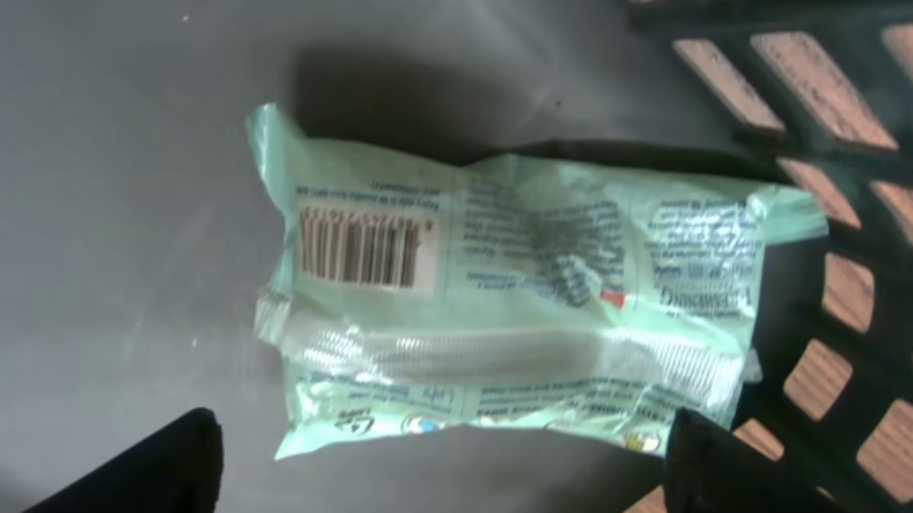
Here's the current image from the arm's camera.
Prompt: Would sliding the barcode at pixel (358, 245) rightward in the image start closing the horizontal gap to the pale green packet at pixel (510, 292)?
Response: yes

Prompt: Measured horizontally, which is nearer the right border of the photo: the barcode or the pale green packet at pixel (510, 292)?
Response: the pale green packet

